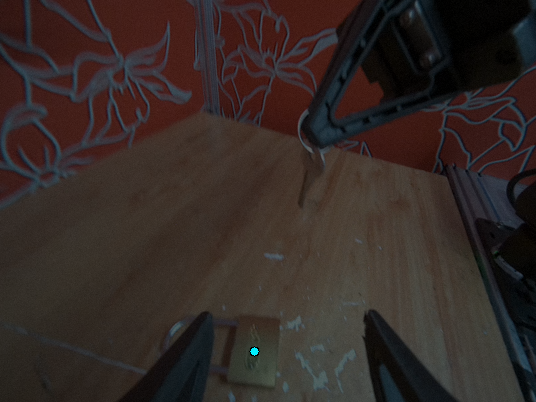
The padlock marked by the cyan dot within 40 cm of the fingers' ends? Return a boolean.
True
